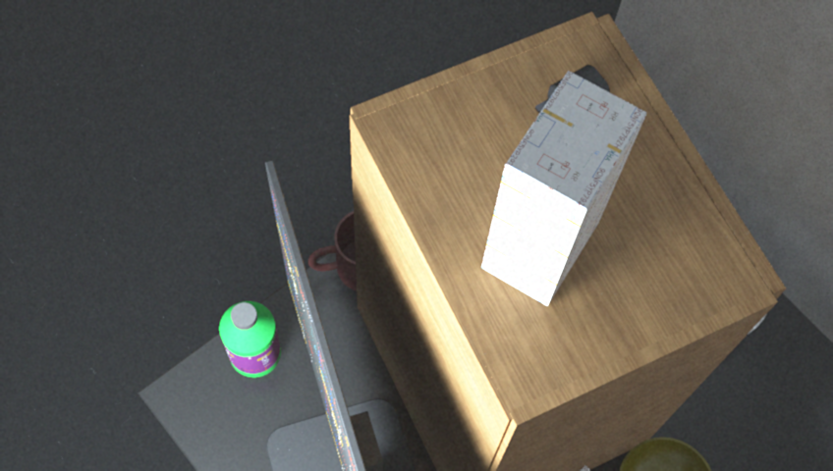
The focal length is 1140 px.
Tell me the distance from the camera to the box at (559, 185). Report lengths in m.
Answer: roughly 0.79 m
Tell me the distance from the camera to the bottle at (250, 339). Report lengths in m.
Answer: roughly 1.36 m
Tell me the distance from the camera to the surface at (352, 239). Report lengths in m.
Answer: roughly 1.52 m
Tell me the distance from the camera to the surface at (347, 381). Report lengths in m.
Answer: roughly 1.46 m
